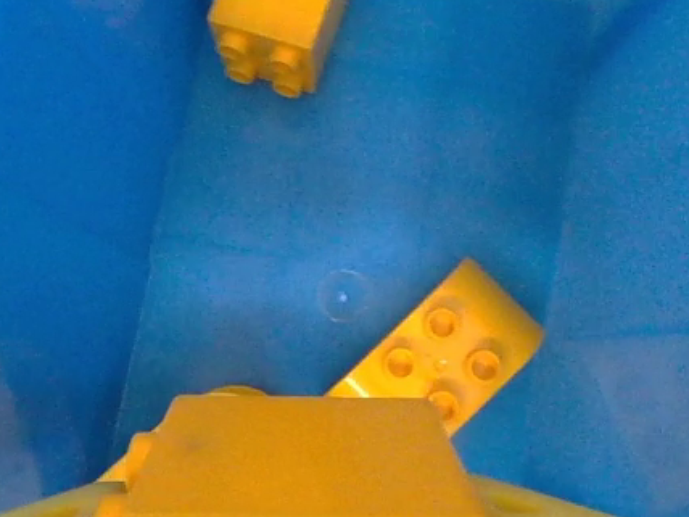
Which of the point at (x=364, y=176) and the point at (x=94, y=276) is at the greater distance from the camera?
The point at (x=364, y=176)
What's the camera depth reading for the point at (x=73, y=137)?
~132 millimeters
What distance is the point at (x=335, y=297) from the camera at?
~200 millimeters
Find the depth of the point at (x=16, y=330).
~121 millimeters
